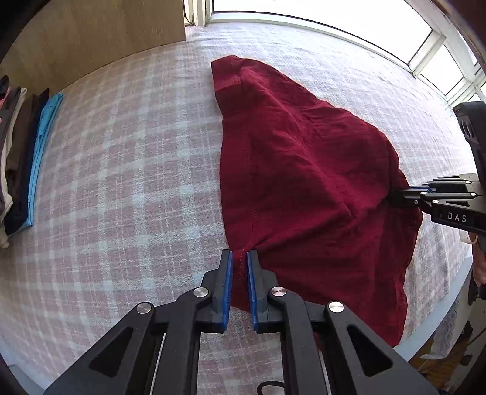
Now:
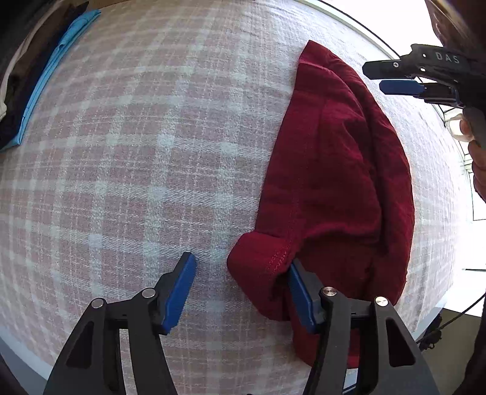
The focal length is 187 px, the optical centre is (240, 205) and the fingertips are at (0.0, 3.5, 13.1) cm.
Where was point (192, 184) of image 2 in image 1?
[165, 226]
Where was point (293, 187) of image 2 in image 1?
[244, 203]
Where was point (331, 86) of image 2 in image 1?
[249, 94]
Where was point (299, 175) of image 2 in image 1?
[246, 191]
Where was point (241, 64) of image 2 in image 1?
[181, 112]
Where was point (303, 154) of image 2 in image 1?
[244, 171]
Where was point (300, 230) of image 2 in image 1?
[259, 238]
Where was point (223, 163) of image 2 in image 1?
[184, 203]
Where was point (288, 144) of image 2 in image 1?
[229, 168]
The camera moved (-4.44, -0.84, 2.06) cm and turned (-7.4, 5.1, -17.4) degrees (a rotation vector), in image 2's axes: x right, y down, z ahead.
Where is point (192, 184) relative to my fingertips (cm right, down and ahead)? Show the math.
In image 1: (165, 226)
Lens distortion: too large to triangulate
Estimated depth: about 12.4 cm
Right of the camera: about -3.3 cm
Down from the camera: about -1.5 cm
Offset = (right, down, depth) - fingertips = (-3.3, -1.5, 12.4) - (0.0, 3.5, 13.1) = (-3.3, -5.0, -0.7) cm
Would the fingertips close on that exact spot? no
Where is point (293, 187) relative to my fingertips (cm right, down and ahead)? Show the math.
In image 1: (244, 203)
Lens distortion: small
With the camera's turn undone = (244, 203) rotated by (7.4, -5.1, 17.4) degrees = (232, 178)
Disparity in x = 232 - 293 = -61 px
Pixels from centre = 232 - 240 = -8 px
Depth = (focal length * move right - pixels from centre * move ahead) / disparity = (187 * (-4.44) - (-8) * 2.06) / (-61) = (-830.28 - (-16.48)) / (-61) = -813.8 / (-61) = 13.3 cm
Right of the camera: about 3.9 cm
Down from the camera: about -1.4 cm
Offset = (right, down, depth) - fingertips = (3.9, -1.4, 13.3) - (0.0, 3.5, 13.1) = (3.9, -4.9, 0.2) cm
Would the fingertips close on that exact spot? no
